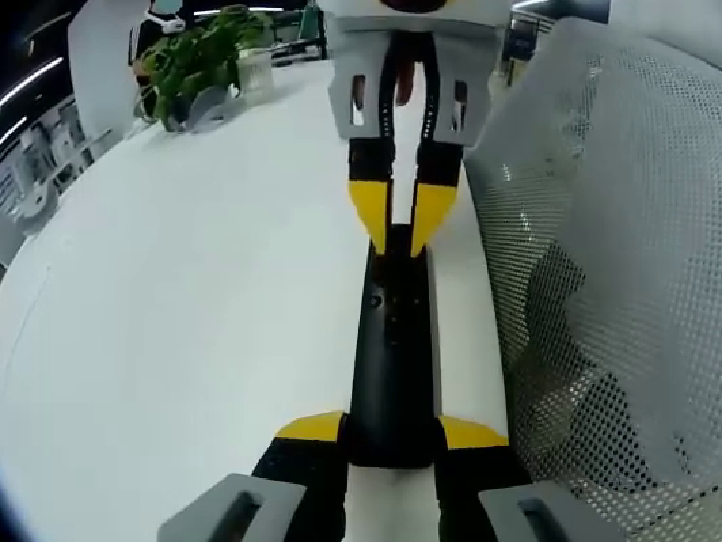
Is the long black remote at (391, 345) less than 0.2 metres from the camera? Yep
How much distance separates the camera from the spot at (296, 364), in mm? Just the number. 148
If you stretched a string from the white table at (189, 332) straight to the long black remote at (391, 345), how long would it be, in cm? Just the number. 13.5
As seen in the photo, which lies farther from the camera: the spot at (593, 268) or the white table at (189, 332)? white table at (189, 332)
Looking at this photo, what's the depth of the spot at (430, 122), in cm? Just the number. 12.8
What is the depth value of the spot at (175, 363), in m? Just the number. 0.150
